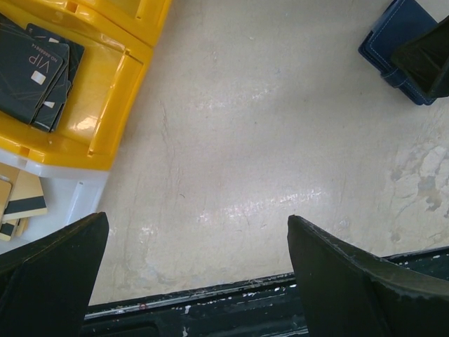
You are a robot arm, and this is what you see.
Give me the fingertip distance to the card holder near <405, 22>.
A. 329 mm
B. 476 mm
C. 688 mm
A
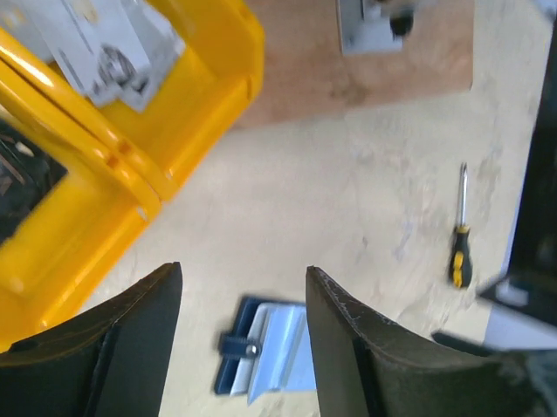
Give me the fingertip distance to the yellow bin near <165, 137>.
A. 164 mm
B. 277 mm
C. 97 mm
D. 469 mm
A
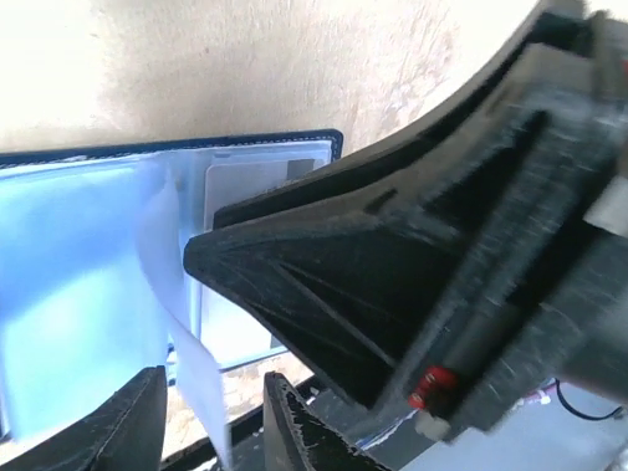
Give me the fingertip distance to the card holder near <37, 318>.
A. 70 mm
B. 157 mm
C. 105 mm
A
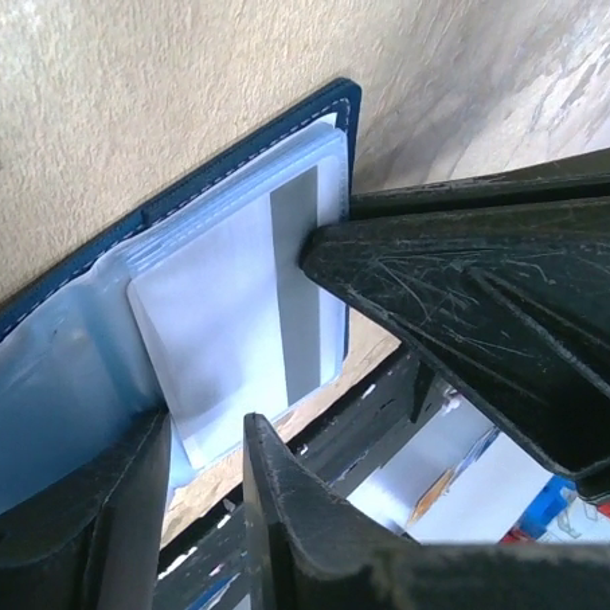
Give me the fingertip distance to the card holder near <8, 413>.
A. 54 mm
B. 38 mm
A
